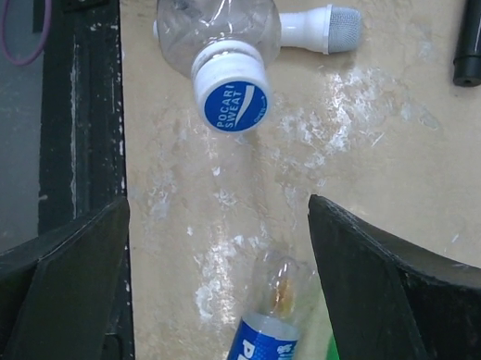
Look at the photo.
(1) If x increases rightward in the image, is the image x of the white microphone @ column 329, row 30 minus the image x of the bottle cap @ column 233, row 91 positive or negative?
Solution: Positive.
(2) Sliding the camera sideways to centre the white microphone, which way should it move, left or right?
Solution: Right.
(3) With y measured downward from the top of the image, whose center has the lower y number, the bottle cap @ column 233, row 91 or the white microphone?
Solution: The white microphone.
